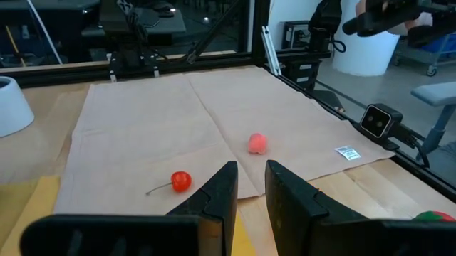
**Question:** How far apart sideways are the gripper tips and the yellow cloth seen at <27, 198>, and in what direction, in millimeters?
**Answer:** Left by 249 millimeters.

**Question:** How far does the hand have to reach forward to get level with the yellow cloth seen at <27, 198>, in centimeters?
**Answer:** 12.8 centimeters.

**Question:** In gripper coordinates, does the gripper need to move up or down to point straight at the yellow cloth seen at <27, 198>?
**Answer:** Down.

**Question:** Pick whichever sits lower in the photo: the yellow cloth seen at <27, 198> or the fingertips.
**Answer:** The yellow cloth seen at <27, 198>.

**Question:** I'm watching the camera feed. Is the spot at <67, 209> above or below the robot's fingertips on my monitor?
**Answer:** Below.

